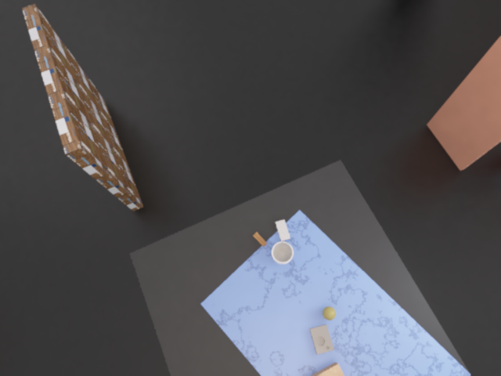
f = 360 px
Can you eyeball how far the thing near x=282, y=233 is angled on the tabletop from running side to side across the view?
75 deg
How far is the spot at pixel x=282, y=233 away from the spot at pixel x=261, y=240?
71 millimetres
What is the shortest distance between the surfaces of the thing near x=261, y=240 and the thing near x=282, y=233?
45 millimetres
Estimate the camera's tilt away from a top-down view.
20 deg
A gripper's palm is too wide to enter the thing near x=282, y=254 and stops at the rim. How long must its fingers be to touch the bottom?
44 millimetres
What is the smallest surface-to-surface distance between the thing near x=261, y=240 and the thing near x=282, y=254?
28 millimetres
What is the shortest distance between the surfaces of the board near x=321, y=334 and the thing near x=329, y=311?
13 millimetres
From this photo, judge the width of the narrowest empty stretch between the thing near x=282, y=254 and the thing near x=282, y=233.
11 millimetres
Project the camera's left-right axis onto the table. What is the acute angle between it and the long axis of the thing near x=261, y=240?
48 deg
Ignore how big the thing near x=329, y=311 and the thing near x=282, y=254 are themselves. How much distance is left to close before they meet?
169 millimetres
